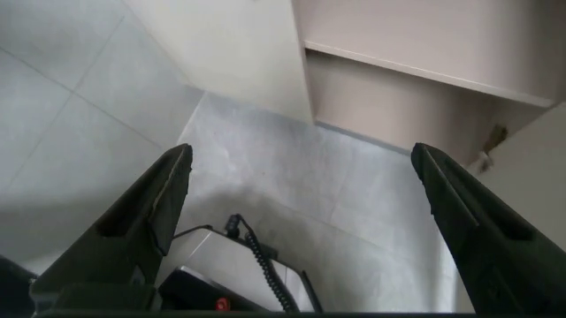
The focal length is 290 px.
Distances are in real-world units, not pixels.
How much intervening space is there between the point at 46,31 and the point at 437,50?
0.679 metres

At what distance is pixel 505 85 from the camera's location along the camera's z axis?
443mm

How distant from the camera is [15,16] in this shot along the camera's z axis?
47.3 cm

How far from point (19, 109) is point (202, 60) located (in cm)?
34.1

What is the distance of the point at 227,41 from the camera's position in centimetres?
51.5

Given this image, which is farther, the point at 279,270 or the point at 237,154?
the point at 237,154

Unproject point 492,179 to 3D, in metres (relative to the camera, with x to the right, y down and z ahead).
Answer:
(0.379, 0.037, 0.526)

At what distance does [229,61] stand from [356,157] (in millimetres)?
452

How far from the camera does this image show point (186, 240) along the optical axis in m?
0.629

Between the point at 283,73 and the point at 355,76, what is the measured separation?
0.326 metres

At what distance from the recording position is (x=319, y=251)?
0.807m

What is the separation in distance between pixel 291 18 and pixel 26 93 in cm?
49.3

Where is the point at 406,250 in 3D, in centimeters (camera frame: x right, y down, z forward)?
(32.1, 23.7, 75.5)

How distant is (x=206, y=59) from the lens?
0.609 m

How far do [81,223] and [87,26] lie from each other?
47.6 cm

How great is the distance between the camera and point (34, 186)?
0.602 m

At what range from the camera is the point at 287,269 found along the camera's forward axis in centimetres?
56.2

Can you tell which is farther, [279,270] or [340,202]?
[340,202]

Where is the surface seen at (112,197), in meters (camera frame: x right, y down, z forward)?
(-0.463, 0.105, 0.795)

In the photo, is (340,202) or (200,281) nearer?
(200,281)

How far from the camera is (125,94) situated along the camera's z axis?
0.704 m
